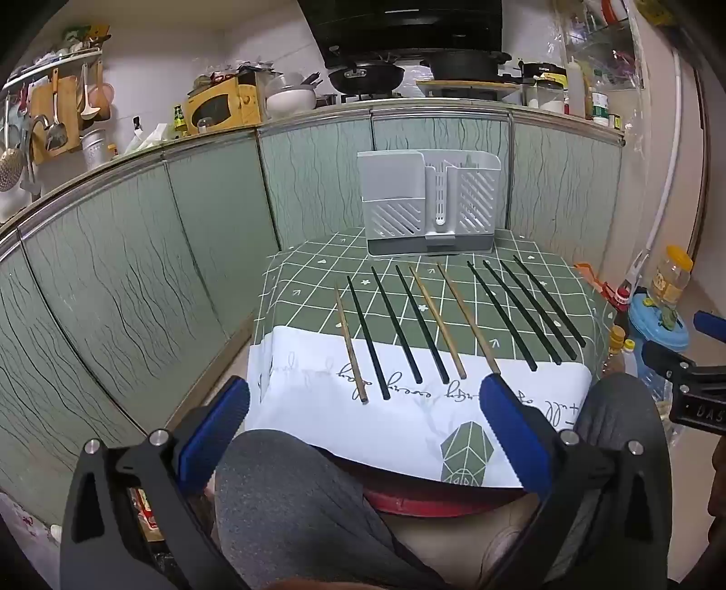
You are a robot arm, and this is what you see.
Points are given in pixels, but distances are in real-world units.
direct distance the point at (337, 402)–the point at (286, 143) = 95.3 cm.
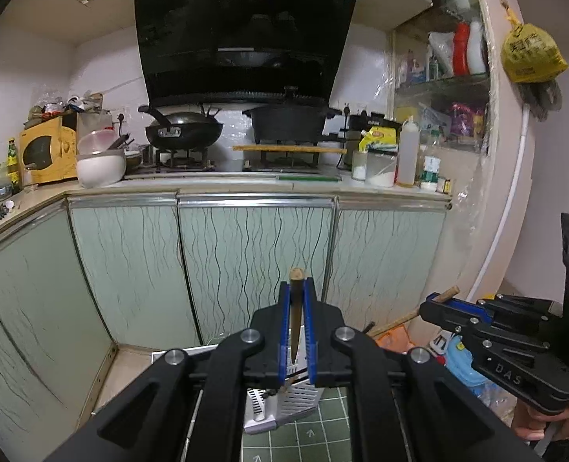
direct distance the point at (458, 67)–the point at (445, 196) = 51.5 cm.
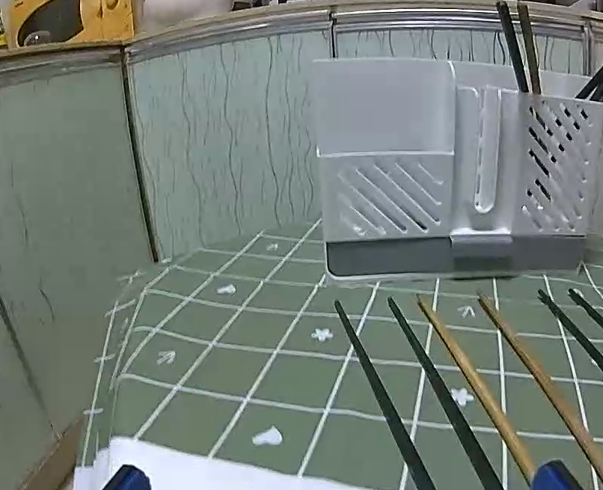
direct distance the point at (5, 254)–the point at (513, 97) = 72.6 cm.
